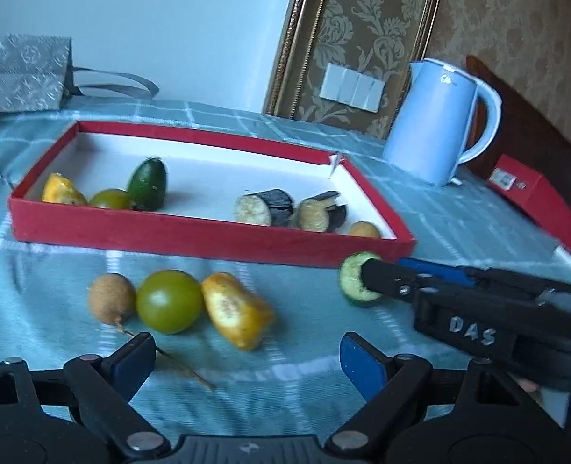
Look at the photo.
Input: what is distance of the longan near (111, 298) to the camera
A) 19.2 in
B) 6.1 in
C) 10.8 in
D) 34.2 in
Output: B
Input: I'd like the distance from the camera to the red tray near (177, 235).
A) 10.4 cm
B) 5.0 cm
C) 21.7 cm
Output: C
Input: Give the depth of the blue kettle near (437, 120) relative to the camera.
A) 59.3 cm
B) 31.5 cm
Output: A
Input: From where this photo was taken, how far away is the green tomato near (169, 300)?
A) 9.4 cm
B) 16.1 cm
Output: B
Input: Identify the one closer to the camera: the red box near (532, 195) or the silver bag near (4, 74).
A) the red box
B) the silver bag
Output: B
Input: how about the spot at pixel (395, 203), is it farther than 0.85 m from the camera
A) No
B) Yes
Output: A
